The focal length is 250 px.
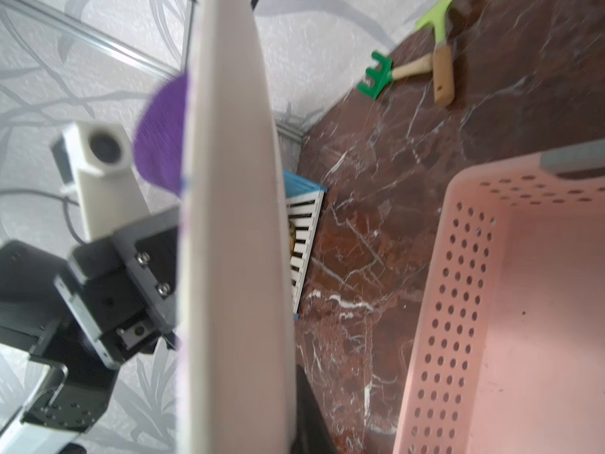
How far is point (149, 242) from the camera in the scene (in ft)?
0.467

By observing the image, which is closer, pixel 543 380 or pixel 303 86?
pixel 543 380

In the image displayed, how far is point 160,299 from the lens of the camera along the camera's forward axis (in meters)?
0.141

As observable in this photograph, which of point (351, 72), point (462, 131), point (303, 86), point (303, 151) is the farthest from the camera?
point (303, 151)

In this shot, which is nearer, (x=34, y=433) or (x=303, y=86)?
(x=34, y=433)

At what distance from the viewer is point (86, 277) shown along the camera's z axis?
0.420 feet

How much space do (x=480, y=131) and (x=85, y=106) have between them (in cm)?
85.1

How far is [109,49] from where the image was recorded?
0.635m

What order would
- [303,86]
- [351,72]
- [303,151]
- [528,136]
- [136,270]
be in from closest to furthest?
[136,270], [528,136], [351,72], [303,86], [303,151]

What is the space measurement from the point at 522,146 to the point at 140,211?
37.5 cm

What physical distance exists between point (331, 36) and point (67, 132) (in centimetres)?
57.4

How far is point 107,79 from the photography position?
2.102ft

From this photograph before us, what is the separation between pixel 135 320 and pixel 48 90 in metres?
0.784

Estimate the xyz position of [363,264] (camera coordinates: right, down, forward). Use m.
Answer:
(0.101, 0.060, 0.449)

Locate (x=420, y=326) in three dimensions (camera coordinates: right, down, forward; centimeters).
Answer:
(10.3, 8.3, 24.0)

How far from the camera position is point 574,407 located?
0.700 feet

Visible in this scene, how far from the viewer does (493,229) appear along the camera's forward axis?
10.71 inches

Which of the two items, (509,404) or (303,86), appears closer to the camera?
(509,404)

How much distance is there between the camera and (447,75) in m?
0.379

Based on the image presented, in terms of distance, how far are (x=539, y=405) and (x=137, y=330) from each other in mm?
312

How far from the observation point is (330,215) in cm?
57.7

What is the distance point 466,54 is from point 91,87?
0.831 meters

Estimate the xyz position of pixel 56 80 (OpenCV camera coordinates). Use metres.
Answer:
(-0.628, -0.349, 0.585)
